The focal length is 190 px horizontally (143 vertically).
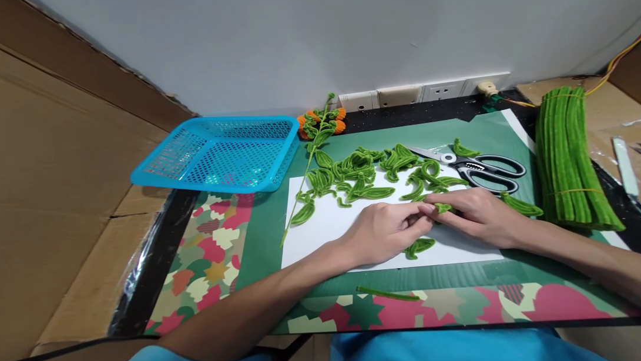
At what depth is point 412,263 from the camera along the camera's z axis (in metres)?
0.233

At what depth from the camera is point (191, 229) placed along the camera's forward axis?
0.383 meters

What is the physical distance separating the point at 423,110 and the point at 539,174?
26.4 cm

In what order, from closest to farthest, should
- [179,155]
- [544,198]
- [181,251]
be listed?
[544,198] → [181,251] → [179,155]

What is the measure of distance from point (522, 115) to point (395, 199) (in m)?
0.332

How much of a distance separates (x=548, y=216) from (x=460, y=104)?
326mm

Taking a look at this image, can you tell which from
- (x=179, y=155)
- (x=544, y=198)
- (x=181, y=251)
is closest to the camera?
(x=544, y=198)

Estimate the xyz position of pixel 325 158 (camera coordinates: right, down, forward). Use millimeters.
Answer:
(13, -57, 365)

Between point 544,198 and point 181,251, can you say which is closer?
point 544,198

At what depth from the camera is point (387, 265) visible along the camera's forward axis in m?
0.241

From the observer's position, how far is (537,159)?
232 millimetres

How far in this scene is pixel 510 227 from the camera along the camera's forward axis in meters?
0.167

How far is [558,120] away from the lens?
219 mm

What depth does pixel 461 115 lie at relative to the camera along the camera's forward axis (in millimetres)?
330

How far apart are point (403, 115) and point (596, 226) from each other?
36.6 cm

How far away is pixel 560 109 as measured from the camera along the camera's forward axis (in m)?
0.222

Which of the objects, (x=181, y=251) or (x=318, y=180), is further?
(x=181, y=251)

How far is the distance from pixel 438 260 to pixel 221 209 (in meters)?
0.374

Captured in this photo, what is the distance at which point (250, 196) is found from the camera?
14.92 inches

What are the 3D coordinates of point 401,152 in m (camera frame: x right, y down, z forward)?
(0.149, -0.069, 0.321)

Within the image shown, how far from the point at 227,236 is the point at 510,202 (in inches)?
17.53

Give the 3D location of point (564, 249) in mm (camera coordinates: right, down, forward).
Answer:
(252, 97, 148)

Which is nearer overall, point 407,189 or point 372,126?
point 407,189
